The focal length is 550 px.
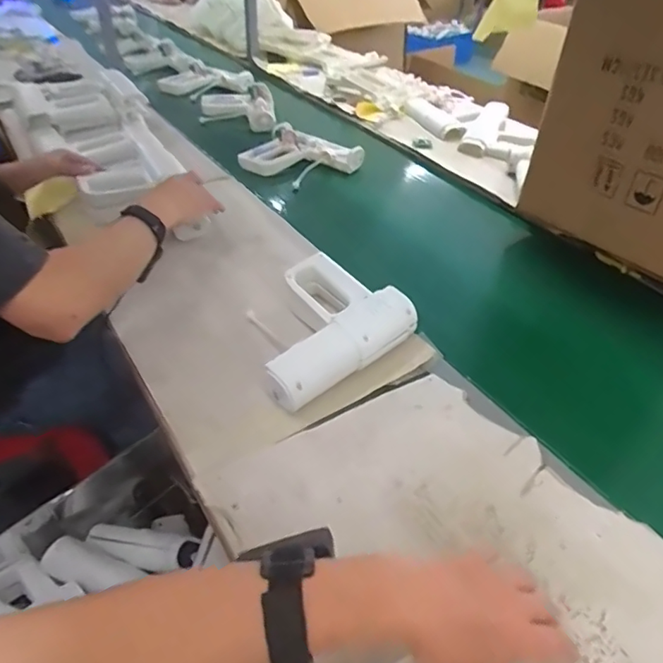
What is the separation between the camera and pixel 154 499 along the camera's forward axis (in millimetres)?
1133

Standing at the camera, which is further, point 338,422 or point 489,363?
point 489,363

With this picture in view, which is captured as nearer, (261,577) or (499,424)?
(261,577)

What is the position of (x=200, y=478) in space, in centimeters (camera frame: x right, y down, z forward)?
(-14.0, 15.7, 58.4)

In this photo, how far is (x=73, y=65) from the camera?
1562mm

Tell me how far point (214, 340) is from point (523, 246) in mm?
658

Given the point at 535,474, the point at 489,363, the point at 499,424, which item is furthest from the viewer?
the point at 489,363

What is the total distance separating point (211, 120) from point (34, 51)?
72.4 cm

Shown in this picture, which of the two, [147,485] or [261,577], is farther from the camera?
[147,485]

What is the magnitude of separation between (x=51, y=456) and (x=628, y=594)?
42.93 inches

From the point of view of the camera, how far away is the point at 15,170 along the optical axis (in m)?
1.00

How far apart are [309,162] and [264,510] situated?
0.88 meters

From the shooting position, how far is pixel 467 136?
1.31m

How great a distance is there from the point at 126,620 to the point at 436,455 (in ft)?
1.17

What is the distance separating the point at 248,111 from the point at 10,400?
94.3 centimetres

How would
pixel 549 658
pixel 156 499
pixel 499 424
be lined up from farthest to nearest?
pixel 156 499, pixel 499 424, pixel 549 658

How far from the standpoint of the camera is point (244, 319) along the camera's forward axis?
30.98 inches

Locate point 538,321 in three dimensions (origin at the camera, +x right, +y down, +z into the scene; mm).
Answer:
(442, -22, 1163)

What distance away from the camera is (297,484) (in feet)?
1.87

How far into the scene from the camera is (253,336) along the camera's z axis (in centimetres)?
78.2

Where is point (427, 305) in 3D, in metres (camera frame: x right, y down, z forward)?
(0.233, -0.064, 1.328)

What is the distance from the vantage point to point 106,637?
1.044ft

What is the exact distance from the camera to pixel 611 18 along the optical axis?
29.03 inches
